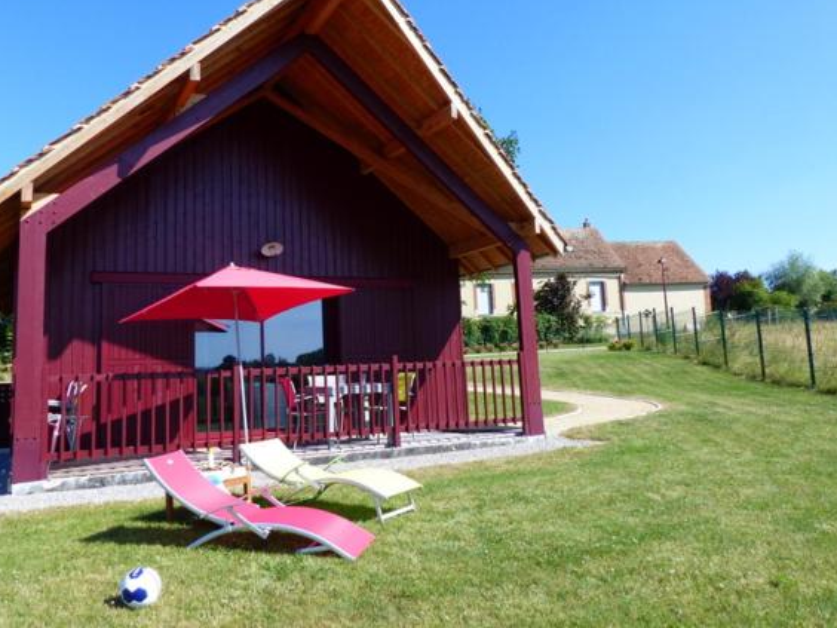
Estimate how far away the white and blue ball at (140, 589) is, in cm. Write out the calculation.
Endpoints: (118, 587), (162, 587)
Physical size ≈ 24.3 cm
Apparent size = 162 − 118 = 44 px
Focal length ≈ 690 px
Depth = focal length × physical size ÷ apparent size = 690 × 24.3 ÷ 44 = 381.1 cm
